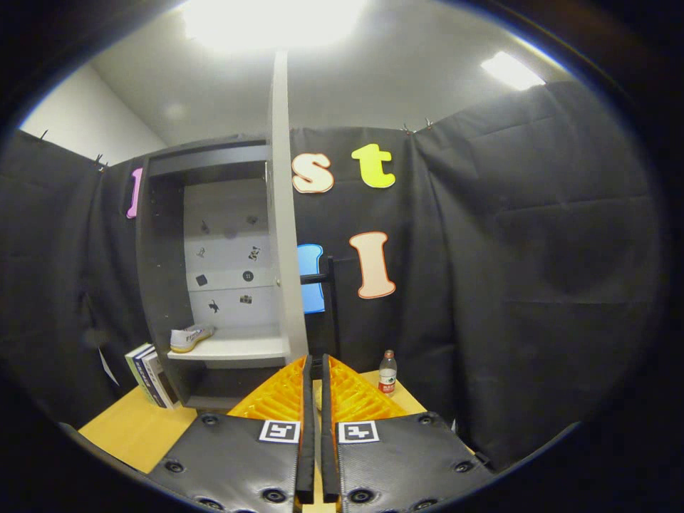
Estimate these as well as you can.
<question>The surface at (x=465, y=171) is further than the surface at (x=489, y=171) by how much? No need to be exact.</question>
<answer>11 centimeters.</answer>
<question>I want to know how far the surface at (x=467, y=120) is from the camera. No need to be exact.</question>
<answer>72 centimeters.</answer>
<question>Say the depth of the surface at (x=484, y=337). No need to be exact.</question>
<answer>74 centimeters.</answer>
